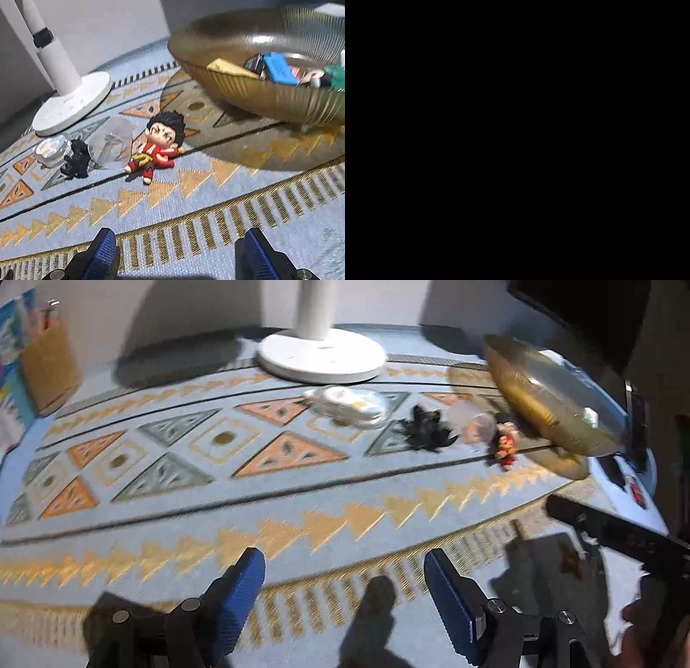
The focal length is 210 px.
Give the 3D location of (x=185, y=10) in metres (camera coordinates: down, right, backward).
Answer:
(-0.255, 0.024, -0.363)

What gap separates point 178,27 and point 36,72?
0.994 ft

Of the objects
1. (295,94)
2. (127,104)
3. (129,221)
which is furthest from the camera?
(127,104)

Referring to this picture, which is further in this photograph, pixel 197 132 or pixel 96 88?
pixel 96 88

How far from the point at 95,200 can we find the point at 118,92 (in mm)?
189

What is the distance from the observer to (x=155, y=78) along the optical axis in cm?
31.4

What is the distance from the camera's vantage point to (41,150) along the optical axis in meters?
0.24

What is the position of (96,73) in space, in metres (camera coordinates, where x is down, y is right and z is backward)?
(-0.128, -0.139, -0.369)

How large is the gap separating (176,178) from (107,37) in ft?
1.10

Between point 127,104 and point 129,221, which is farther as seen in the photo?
point 127,104

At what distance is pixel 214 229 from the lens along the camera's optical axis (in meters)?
0.13

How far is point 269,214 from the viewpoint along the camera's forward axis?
0.12m

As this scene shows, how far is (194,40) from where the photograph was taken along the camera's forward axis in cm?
25.1

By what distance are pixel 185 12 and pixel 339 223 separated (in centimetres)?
41.0

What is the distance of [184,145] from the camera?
0.634 feet

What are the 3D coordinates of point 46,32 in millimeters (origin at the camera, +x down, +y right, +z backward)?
(-187, -205, -279)

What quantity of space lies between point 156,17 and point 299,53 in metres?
0.26

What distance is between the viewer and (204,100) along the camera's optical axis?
0.781 ft

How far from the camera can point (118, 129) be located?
24.3 centimetres

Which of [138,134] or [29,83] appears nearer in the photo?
[138,134]

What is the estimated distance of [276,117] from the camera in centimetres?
14.4

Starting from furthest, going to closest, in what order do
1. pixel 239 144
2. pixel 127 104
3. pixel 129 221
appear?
pixel 127 104 → pixel 239 144 → pixel 129 221

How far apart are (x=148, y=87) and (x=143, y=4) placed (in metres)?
0.19
